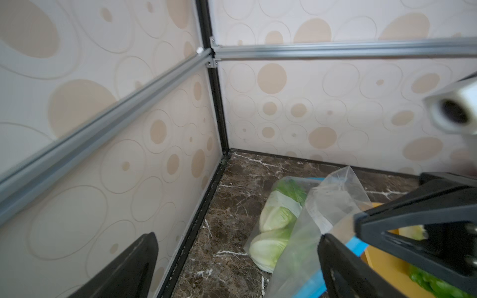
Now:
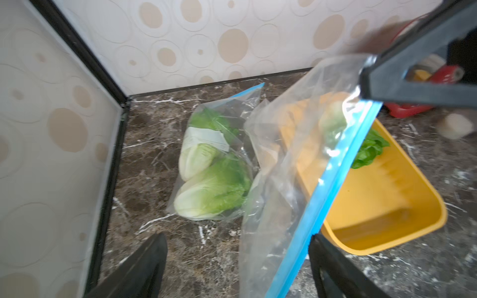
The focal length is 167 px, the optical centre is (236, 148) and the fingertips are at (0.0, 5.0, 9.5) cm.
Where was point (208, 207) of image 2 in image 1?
[277, 262]
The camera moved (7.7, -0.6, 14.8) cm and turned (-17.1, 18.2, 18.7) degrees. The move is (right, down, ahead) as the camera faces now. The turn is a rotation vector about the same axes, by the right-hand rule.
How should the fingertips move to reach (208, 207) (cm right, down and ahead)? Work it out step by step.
Match in image 1: (277, 262)
Lens distortion: small
With the camera's turn undone = (277, 262) rotated by (17.1, -18.2, -18.7) degrees = (243, 189)
Disparity in x = 243 - 208 = 35 px
Pixels from centre = 243 - 236 = 7 px
Depth = (focal length · move right - pixels from centre · move ahead) / disparity = (167 · 7.7 - 7 · 14.8) / 35 = (1285.9 - 103.6) / 35 = 1182.3 / 35 = 33.8 cm
Right of the camera ≈ -5.8 cm
Down from the camera ≈ 11.1 cm
From the fingertips = (right, down, depth) - fingertips = (-5.8, 11.1, 33.8) - (0.0, 5.0, 9.5) = (-5.8, 6.1, 24.3) cm
If I closed now, would that point be between the fingertips? no
